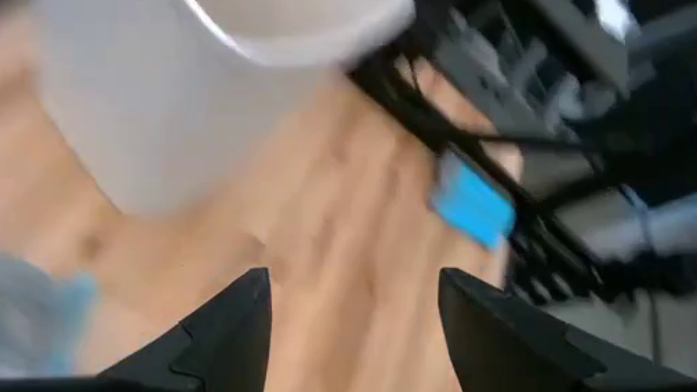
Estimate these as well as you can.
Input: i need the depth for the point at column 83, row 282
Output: 38 cm
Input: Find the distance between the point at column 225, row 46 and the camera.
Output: 22 cm
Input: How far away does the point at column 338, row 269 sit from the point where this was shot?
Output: 55 cm
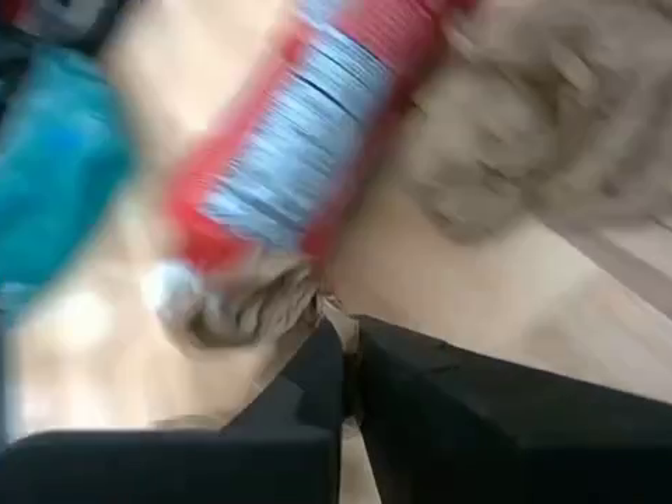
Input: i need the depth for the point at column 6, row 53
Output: 42 cm
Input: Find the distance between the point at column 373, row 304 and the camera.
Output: 18 cm
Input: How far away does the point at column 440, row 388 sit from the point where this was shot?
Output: 6 cm
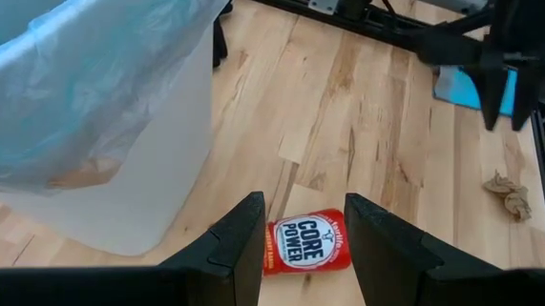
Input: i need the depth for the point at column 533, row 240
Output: 42 cm
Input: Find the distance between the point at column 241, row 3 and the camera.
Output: 60 cm
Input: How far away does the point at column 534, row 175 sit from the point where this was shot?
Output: 47 cm
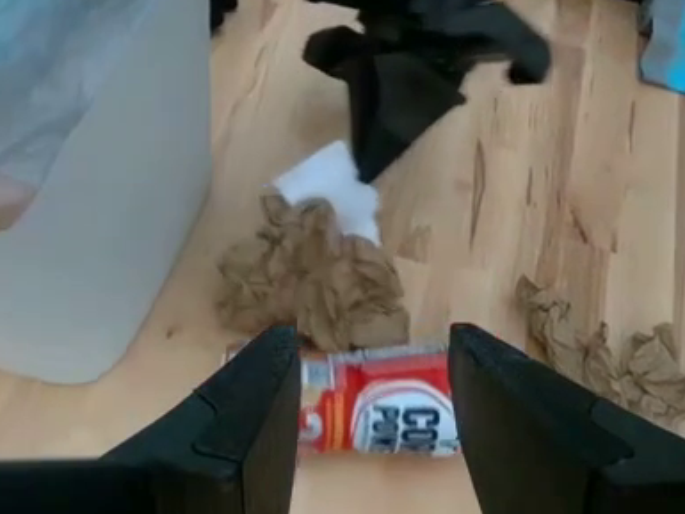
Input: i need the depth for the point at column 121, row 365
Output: 36 cm
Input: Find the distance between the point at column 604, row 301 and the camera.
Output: 42 cm
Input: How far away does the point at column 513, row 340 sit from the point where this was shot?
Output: 40 cm
